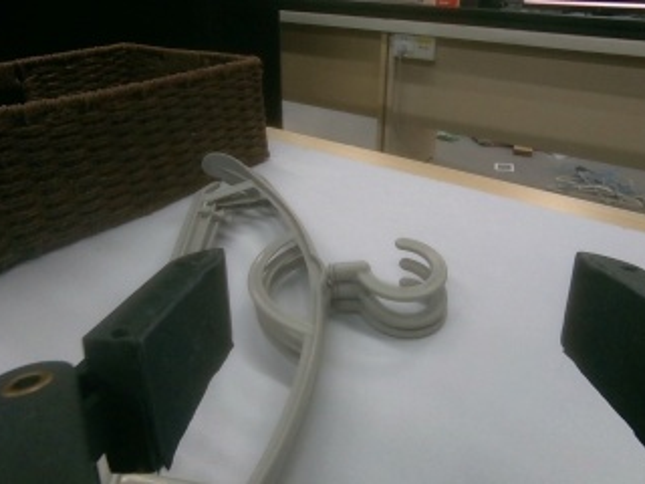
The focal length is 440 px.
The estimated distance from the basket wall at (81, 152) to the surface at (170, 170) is 8.8 cm.
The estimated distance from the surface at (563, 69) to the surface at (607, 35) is 16.8 cm.
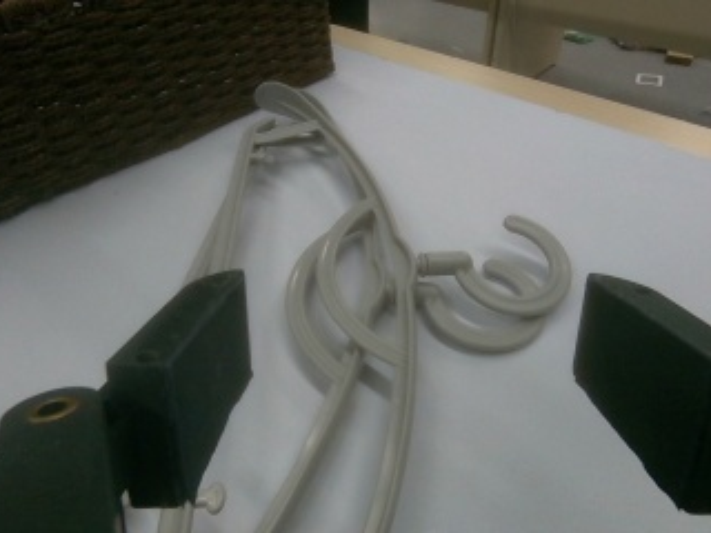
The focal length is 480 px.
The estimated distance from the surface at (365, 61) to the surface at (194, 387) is 49.4 cm.
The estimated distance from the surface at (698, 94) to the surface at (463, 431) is 219.7 cm.
